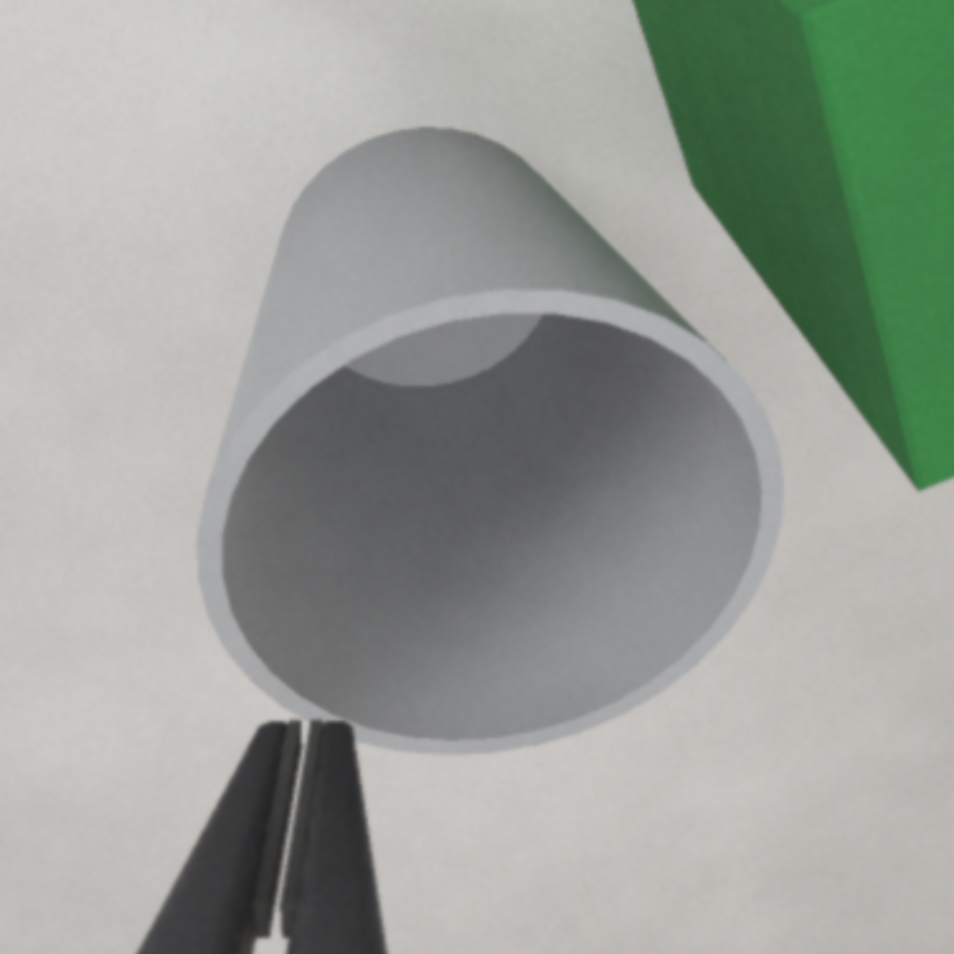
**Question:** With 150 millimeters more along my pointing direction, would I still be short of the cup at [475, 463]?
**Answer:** no

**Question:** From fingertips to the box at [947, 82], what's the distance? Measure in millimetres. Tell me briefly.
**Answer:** The fingertips are 97 millimeters from the box at [947, 82].

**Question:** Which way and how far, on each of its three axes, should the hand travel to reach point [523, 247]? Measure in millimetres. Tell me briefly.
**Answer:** Looks like 26 millimeters right, 49 millimeters up and 29 millimeters forward.

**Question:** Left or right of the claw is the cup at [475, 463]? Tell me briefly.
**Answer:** Right, that's it.

